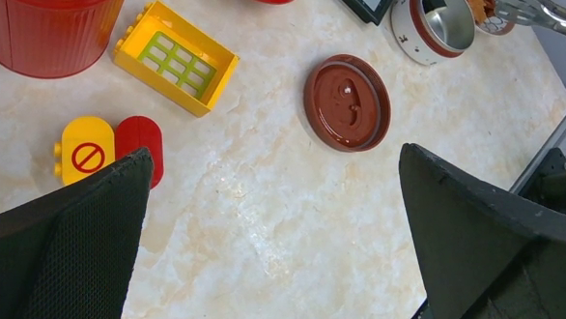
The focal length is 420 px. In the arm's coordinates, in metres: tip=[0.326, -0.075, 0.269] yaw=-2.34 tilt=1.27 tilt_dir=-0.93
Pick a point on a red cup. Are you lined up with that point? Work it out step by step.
Red cup: pixel (42, 25)
Spot straight below the gripper: (145, 216)
Error right in the picture ≈ -0.096 m
Error up in the picture ≈ 0.102 m
Picture right, in the arm's axes = (cos(yaw), sin(yaw)) = (cos(-2.34), sin(-2.34)) = (-0.696, -0.718)
Picture up, in the arm's axes = (-sin(yaw), cos(yaw)) = (0.718, -0.696)
Move = error right * picture right + error up * picture up = -0.096 * (-0.696, -0.718) + 0.102 * (0.718, -0.696) = (0.140, -0.002) m
New position = tip + move = (0.326, -0.075) + (0.140, -0.002) = (0.466, -0.077) m
Distance to move = sqrt(0.140^2 + (-0.002)^2) = 0.140 m
Lined up (within 0.02 m)? 0.140 >= 0.02, so no
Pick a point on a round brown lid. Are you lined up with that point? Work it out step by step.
Round brown lid: pixel (347, 93)
Spot straight below the gripper: (145, 216)
Error right in the picture ≈ 0.220 m
Error up in the picture ≈ 0.153 m
Picture right, in the arm's axes = (cos(yaw), sin(yaw)) = (cos(-2.34), sin(-2.34)) = (-0.696, -0.718)
Picture up, in the arm's axes = (-sin(yaw), cos(yaw)) = (0.718, -0.696)
Move = error right * picture right + error up * picture up = 0.220 * (-0.696, -0.718) + 0.153 * (0.718, -0.696) = (-0.043, -0.264) m
New position = tip + move = (0.326, -0.075) + (-0.043, -0.264) = (0.283, -0.339) m
Distance to move = sqrt((-0.043)^2 + (-0.264)^2) = 0.267 m
Lined up (within 0.02 m)? 0.267 >= 0.02, so no
